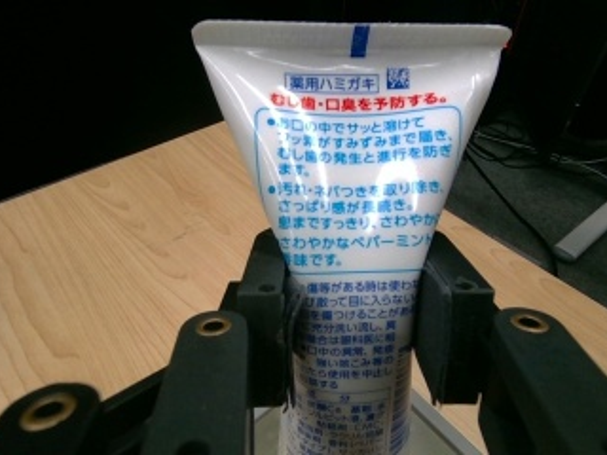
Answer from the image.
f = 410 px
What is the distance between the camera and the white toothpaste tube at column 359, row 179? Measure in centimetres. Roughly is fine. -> 8 cm
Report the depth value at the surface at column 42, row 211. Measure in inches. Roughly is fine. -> 16 in
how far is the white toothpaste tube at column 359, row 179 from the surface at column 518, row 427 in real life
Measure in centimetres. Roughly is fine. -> 5 cm
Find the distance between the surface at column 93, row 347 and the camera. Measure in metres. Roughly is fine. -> 0.30 m
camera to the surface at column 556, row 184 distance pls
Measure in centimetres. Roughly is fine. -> 157 cm
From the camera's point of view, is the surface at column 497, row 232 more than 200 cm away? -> no
